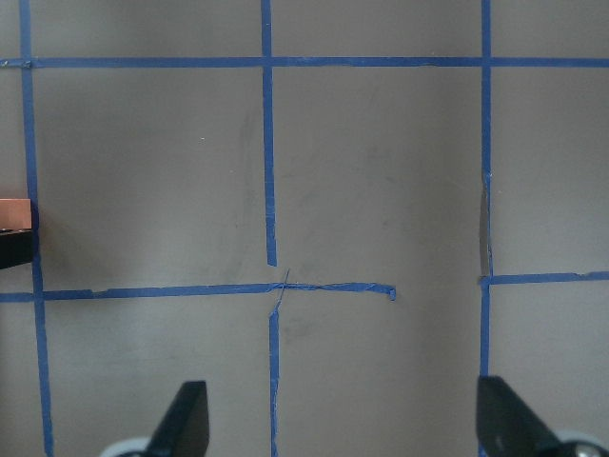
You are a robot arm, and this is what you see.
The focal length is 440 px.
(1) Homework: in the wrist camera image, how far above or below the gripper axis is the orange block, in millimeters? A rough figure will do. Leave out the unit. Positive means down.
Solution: -48
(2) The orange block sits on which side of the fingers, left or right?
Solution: left
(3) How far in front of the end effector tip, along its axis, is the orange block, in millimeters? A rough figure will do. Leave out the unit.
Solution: 292
